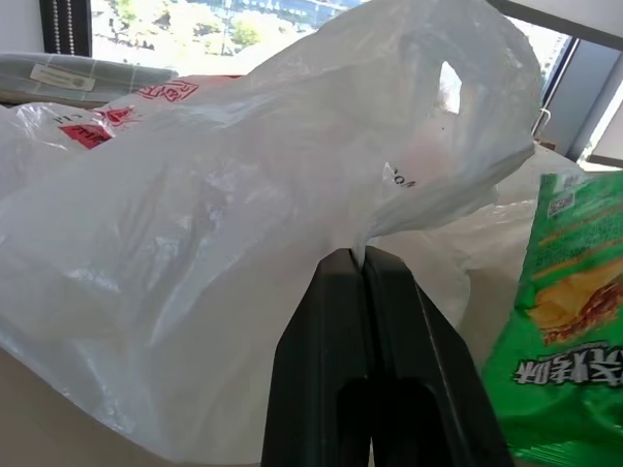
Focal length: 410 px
### how much behind the spot at pixel (428, 194) is the spot at pixel (414, 26)
No need to be exact. Tell me briefly.
Estimated 32 millimetres.

### Range to the spot at pixel (488, 180)? No need to be exact. Tell me briefly.
107 millimetres.

### Report the depth value at the spot at pixel (187, 238). No need to be exact. Tell me briefly.
Roughly 108 millimetres.

### the depth at the spot at pixel (461, 348)? No need to be exact. Tell me briefly.
65 millimetres, roughly.

### Is the spot at pixel (170, 283) less than 200 millimetres from the camera?
Yes.

### Let me know the depth of the spot at pixel (460, 49). No need to be exact. Answer in a sentence.
The spot at pixel (460, 49) sits about 125 millimetres away.

### Not the pixel distance, the real one: how far is the spot at pixel (170, 283) from the spot at pixel (414, 26)? No need to be exact. Tell me briefly.
Just about 114 millimetres.

